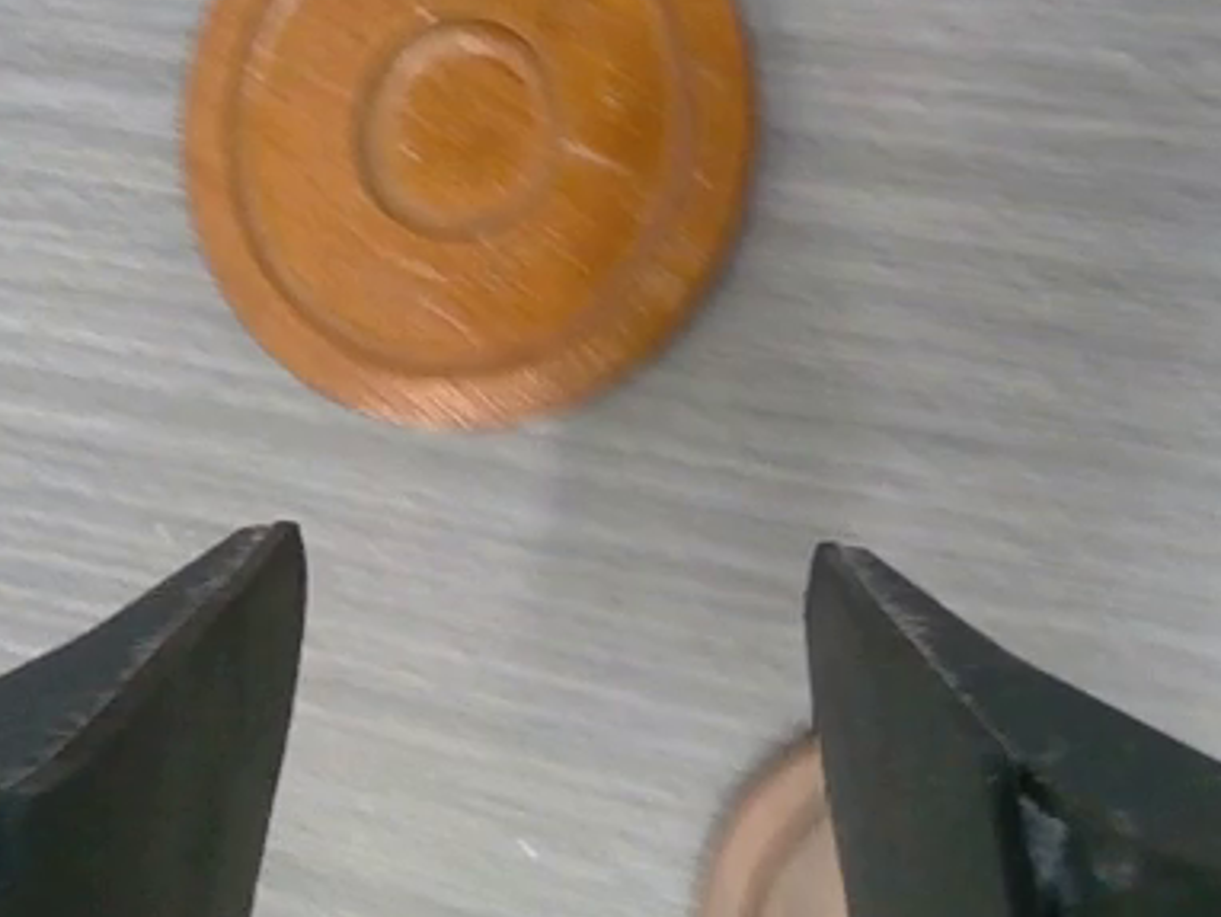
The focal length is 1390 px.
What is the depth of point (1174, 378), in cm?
22.7
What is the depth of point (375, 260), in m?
0.256
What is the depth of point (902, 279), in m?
0.238
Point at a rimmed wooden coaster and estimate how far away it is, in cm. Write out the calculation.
Position in the image: (474, 55)
Endpoints: (183, 124), (752, 124)
Apparent size = 752 - 183 = 569 px
True size ~ 10.8 cm
Depth = focal length * true size / apparent size = 1390 * 10.8 / 569 = 26.4 cm
